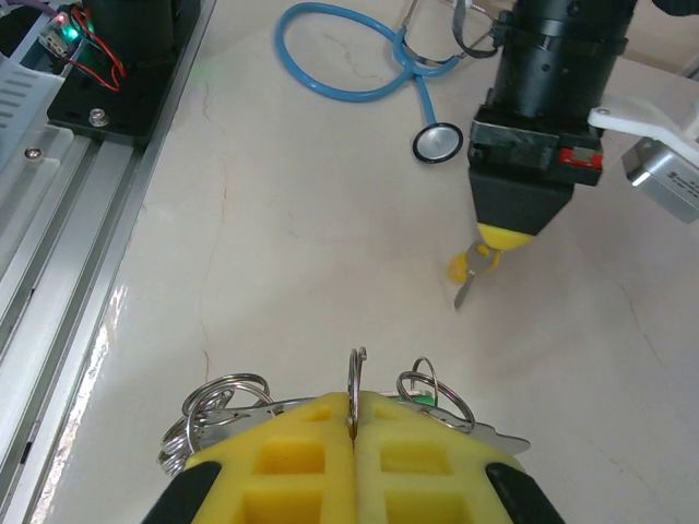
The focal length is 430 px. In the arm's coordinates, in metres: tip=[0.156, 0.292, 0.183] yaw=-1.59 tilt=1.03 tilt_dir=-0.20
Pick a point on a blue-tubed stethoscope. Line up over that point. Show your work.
Blue-tubed stethoscope: at (437, 143)
Where the gripper would land: (263, 476)
Error right in the image ≈ 0.126 m
Error up in the image ≈ 0.275 m
Image right, in the arm's axes = (cos(yaw), sin(yaw)) = (cos(-1.59), sin(-1.59)) = (-0.019, -1.000)
Image up, in the arm's axes = (-sin(yaw), cos(yaw)) = (1.000, -0.019)
Move = error right * image right + error up * image up = 0.126 * (-0.019, -1.000) + 0.275 * (1.000, -0.019) = (0.273, -0.131) m
Goal = tip + move = (0.156, 0.292) + (0.273, -0.131) = (0.429, 0.161) m
Length of the move = sqrt(0.273^2 + (-0.131)^2) = 0.303 m
Lined up before moving (within 0.02 m)? 0.303 >= 0.02, so no
